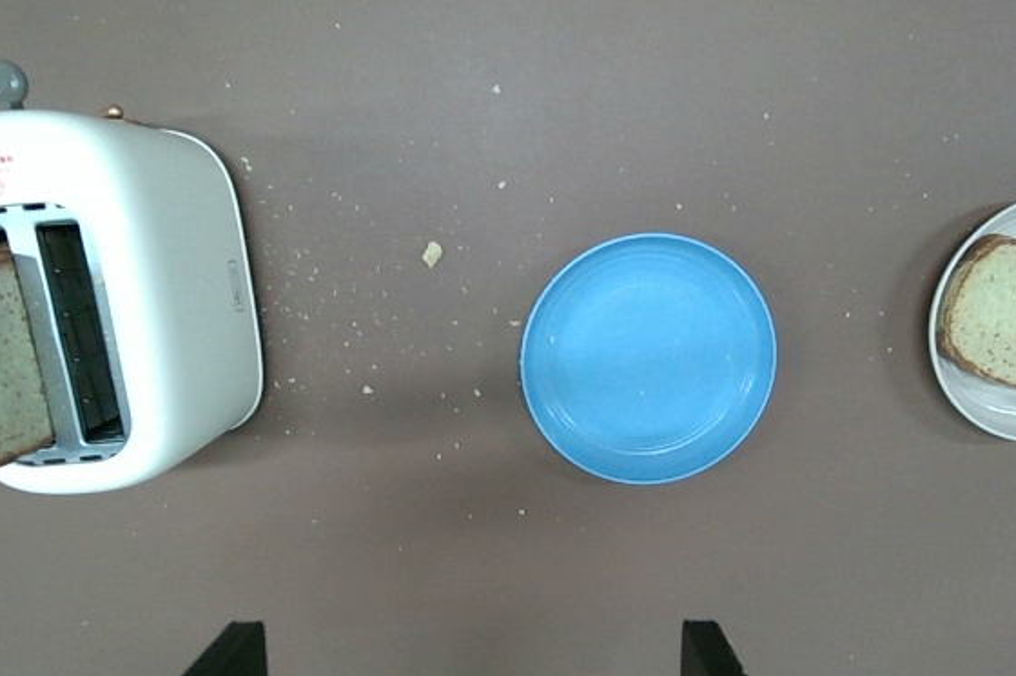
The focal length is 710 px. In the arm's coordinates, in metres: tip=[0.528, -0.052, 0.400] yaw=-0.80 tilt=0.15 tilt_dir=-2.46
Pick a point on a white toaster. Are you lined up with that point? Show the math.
White toaster: at (118, 216)
Where the gripper would land: (513, 326)
Gap right in the image ≈ -0.214 m
Gap up in the image ≈ 0.096 m
Image right, in the arm's axes = (cos(yaw), sin(yaw)) = (cos(-0.80), sin(-0.80)) = (0.697, -0.717)
Image up, in the arm's axes = (-sin(yaw), cos(yaw)) = (0.717, 0.697)
Move = gap right × image right + gap up × image up = -0.214 × (0.697, -0.717) + 0.096 × (0.717, 0.697) = (-0.080, 0.220) m
New position = tip + move = (0.528, -0.052) + (-0.080, 0.220) = (0.448, 0.168) m
Length of the move = √((-0.080)² + 0.220²) = 0.234 m
Lined up (within 0.02 m)? 0.234 ≥ 0.02, so no
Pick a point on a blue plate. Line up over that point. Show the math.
Blue plate: at (650, 343)
Where the gripper would land: (513, 326)
Gap right in the image ≈ 0.109 m
Gap up in the image ≈ -0.015 m
Image right, in the arm's axes = (cos(yaw), sin(yaw)) = (cos(-0.80), sin(-0.80)) = (0.697, -0.717)
Image up, in the arm's axes = (-sin(yaw), cos(yaw)) = (0.717, 0.697)
Move = gap right × image right + gap up × image up = 0.109 × (0.697, -0.717) + (-0.015) × (0.717, 0.697) = (0.065, -0.089) m
New position = tip + move = (0.528, -0.052) + (0.065, -0.089) = (0.593, -0.141) m
Length of the move = √(0.065² + (-0.089)²) = 0.110 m
Lined up before moving (within 0.02 m)? 0.110 ≥ 0.02, so no
